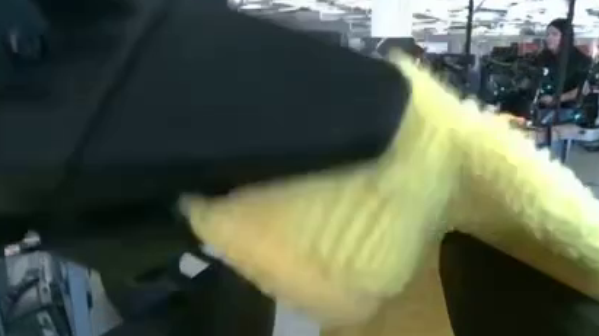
The end effector points straight at the yellow towel @ <328, 236> after shifting 0.007 m to the left and 0.024 m up.
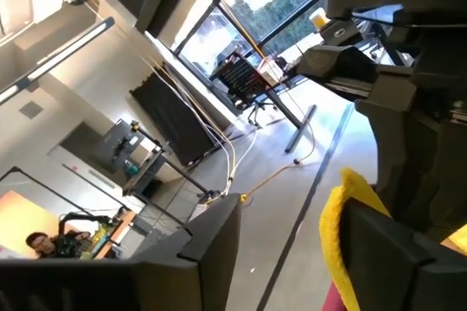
The end effector points straight at the yellow towel @ <354, 188> after shifting 0.022 m to the right and 0.011 m up.
